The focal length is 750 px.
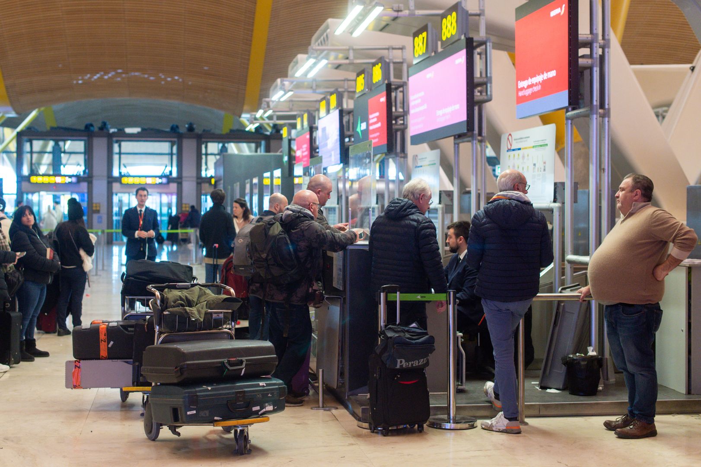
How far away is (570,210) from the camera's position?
581 cm

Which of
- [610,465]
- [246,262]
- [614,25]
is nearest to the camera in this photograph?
[610,465]

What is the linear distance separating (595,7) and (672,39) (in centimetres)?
1747

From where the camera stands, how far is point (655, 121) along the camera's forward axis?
25.6ft

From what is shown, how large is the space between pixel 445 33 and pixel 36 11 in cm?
1596

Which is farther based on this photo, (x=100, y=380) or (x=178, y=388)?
(x=100, y=380)

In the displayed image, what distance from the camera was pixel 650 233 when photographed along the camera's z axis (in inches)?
171

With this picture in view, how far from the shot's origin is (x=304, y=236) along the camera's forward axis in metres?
5.35

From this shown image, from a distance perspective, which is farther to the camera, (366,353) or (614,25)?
(614,25)

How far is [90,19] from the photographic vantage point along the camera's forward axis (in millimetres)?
20547

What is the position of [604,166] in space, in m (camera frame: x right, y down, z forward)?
(1.92, -0.50, 5.69)

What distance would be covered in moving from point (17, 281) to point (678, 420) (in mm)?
5477

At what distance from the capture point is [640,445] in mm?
4359

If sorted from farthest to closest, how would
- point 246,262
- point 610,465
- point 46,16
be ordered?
point 46,16
point 246,262
point 610,465

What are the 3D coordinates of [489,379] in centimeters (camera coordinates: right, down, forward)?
(109, 114, 593)

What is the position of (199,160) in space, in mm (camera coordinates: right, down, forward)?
(-6750, -3245, 33625)

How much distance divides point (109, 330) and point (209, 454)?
1.31 metres

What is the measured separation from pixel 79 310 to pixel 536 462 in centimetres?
589

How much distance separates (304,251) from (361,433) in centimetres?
138

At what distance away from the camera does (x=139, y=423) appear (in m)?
4.92

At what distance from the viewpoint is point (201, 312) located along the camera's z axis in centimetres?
455

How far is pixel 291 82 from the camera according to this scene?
46.5 ft

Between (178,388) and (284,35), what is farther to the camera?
(284,35)
